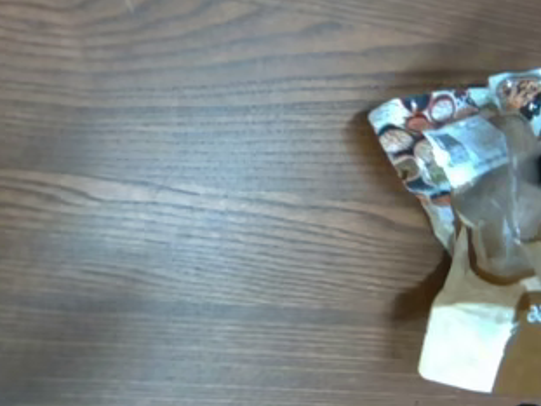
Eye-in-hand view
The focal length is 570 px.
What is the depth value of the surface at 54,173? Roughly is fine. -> approx. 13 inches
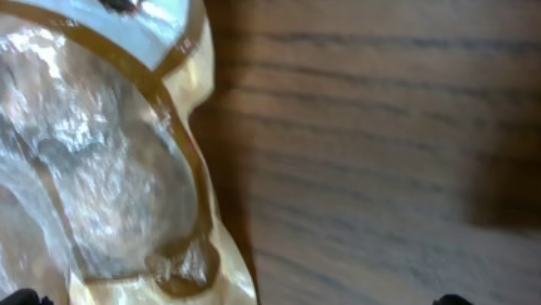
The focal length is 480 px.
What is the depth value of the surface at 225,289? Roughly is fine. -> approx. 6 inches
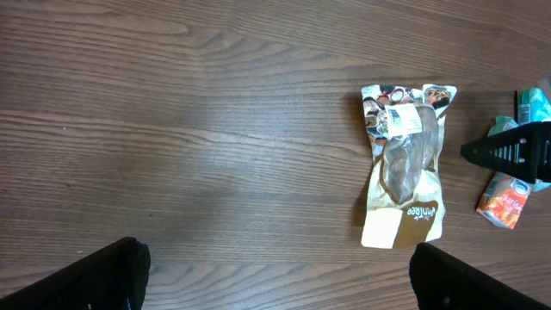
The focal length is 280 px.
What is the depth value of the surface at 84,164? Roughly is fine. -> approx. 12 inches
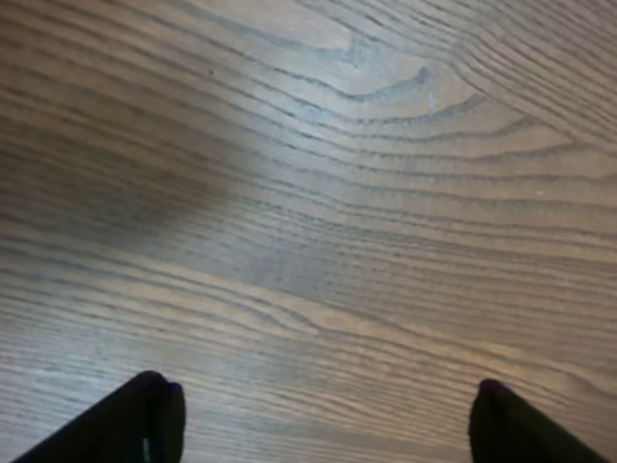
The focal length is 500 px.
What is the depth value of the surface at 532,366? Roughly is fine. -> approx. 12 inches
